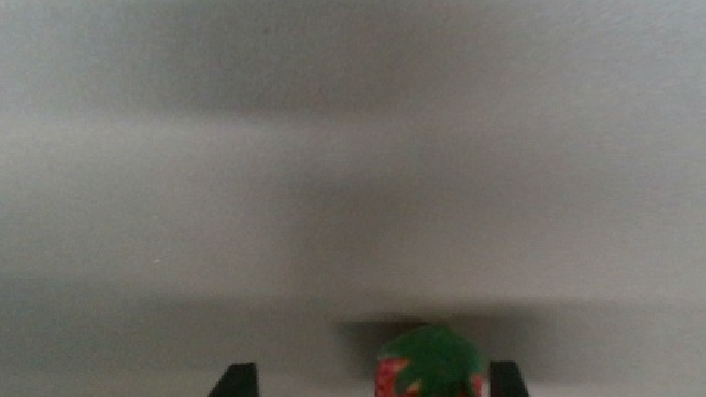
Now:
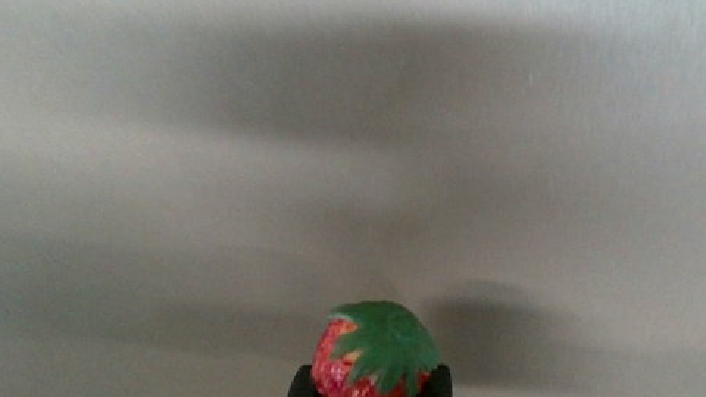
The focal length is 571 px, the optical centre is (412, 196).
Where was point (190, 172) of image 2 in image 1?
[98, 113]
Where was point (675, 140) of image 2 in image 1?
[629, 7]
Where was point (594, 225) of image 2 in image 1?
[552, 116]
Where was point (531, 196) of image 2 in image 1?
[478, 91]
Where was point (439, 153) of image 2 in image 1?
[370, 55]
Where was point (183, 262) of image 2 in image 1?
[107, 217]
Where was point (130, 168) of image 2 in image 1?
[30, 116]
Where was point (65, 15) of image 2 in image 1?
out of view
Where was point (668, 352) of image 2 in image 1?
[646, 249]
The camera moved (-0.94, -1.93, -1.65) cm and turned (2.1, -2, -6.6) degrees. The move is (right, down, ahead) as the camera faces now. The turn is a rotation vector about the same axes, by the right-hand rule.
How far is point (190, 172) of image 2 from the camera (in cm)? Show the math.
Same point in image 1: (98, 113)
Lens distortion: small
With the camera's turn undone = (98, 113) rotated by (-2.1, 2, 6.6) degrees = (135, 102)
Disparity in y = 102 - 172 = -70 px
Pixels from centre = 102 - 196 = -94 px
Depth = (focal length · move down - pixels from centre · move ahead) / disparity = (571 · (-1.93) - (-94) · (-1.65)) / (-70) = (-1102.03 - 155.1) / (-70) = -1257.13 / (-70) = 18.0 cm
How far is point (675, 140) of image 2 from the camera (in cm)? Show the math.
Same point in image 1: (629, 7)
Lens distortion: small
With the camera's turn undone = (629, 7) rotated by (-2.1, 2, 6.6) degrees = (669, 55)
Disparity in y = 55 - 140 = -85 px
Pixels from centre = 55 - 196 = -141 px
Depth = (focal length · move down - pixels from centre · move ahead) / disparity = (571 · (-1.93) - (-141) · (-1.65)) / (-85) = (-1102.03 - 232.65) / (-85) = -1334.68 / (-85) = 15.7 cm
